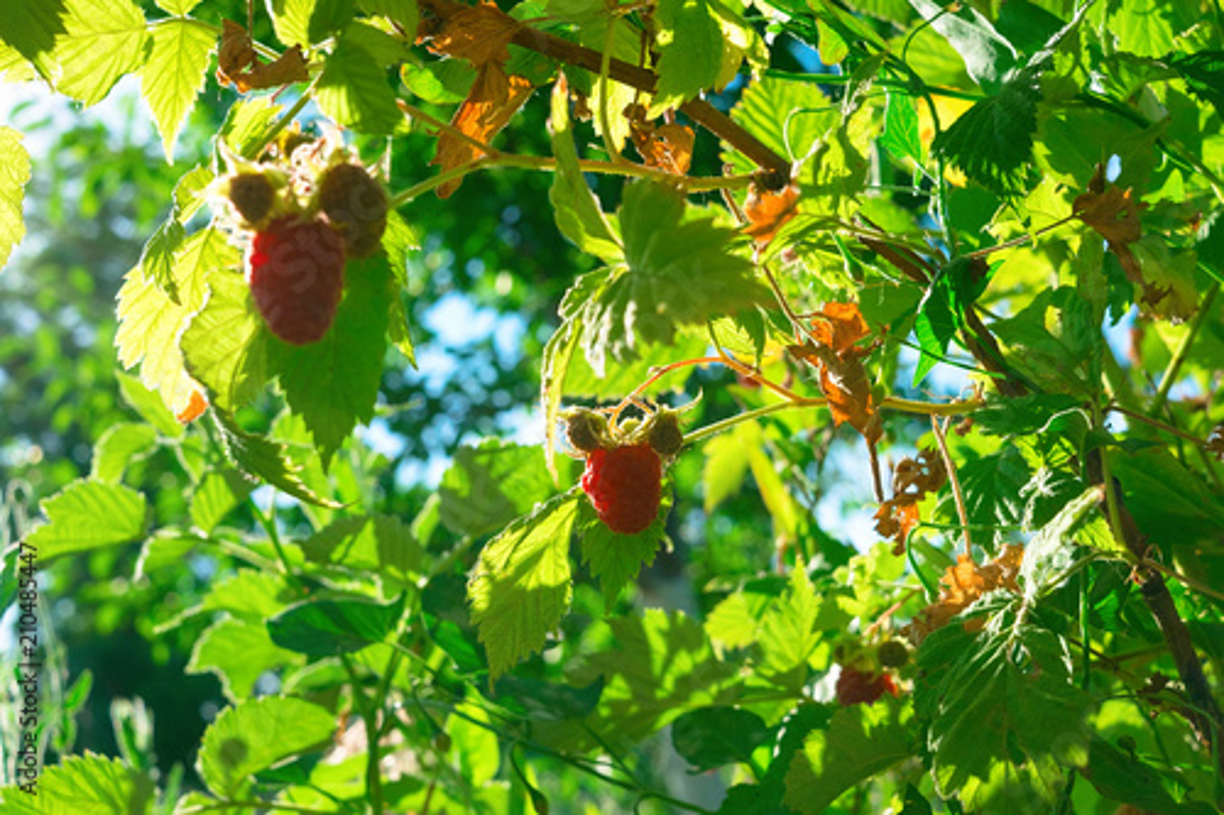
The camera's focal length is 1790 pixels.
Can I get the width of the cluster of raspberries at (304, 236)?
Options: 4 cm | 3 cm
Answer: 3 cm
Any idea how wide the ripe red raspberry at (297, 277) is? Round it.
Answer: 2 cm
the depth at the backlit leaf at (525, 583)?
Options: 41 cm | 19 cm | 9 cm | 4 cm
Answer: 41 cm
How far away does the ripe red raspberry at (297, 277) sit from the point where this was shot?
Options: 33 cm | 71 cm
Answer: 33 cm
